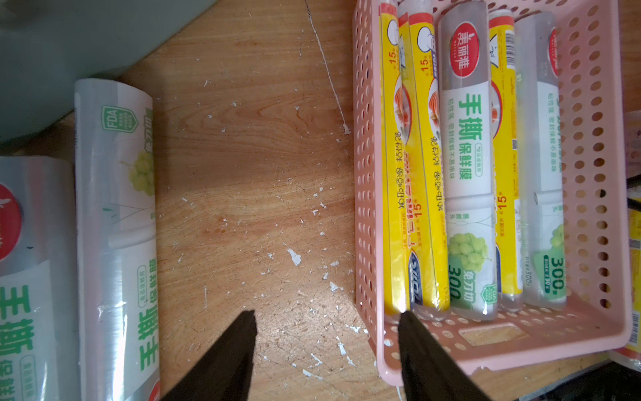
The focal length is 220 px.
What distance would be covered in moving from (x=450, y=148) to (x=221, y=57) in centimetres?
25.1

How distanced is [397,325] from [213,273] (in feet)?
0.616

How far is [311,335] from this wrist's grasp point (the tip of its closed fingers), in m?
0.171

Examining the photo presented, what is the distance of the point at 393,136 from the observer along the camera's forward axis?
215 millimetres

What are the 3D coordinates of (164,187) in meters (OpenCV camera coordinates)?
(-0.154, -0.006, 0.218)

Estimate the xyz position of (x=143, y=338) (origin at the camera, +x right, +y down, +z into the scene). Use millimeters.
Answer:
(-146, 109, 181)

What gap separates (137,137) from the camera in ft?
0.601

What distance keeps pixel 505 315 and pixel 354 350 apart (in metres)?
0.164

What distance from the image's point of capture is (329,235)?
0.805ft

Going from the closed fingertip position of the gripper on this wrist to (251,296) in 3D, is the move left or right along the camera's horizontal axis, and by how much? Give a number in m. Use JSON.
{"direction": "left", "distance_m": 0.073}

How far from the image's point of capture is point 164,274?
0.216m

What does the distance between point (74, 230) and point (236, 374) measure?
21.4 centimetres

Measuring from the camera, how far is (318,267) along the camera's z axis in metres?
0.243

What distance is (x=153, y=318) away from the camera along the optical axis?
19.0 centimetres

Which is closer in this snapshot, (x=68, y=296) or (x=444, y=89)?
(x=68, y=296)

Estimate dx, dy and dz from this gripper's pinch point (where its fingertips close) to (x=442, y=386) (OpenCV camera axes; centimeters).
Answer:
(3.2, -0.2, -3.5)

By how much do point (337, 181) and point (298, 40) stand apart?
150 mm

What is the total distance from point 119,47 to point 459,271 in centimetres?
36.2

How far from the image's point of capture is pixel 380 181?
0.562 feet

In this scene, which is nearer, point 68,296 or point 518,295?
point 68,296

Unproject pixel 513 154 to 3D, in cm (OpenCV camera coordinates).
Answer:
(20.3, -4.0, 23.9)

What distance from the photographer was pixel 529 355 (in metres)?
0.187

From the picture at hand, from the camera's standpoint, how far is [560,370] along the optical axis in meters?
0.296

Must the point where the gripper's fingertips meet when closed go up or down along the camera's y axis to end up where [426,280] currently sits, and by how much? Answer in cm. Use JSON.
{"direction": "down", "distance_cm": 2.9}
